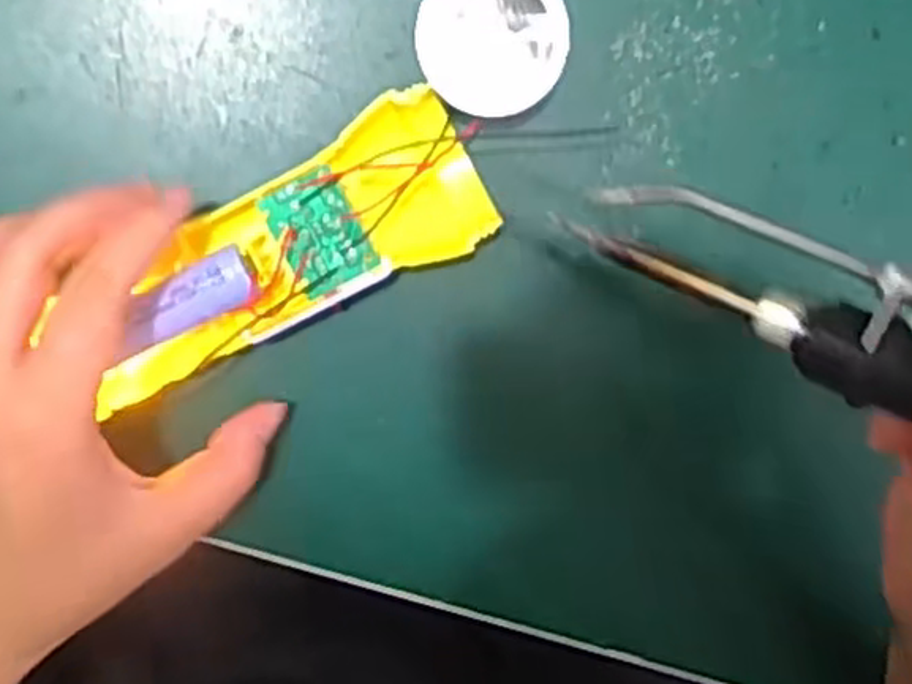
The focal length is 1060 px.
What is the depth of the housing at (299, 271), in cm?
33.2
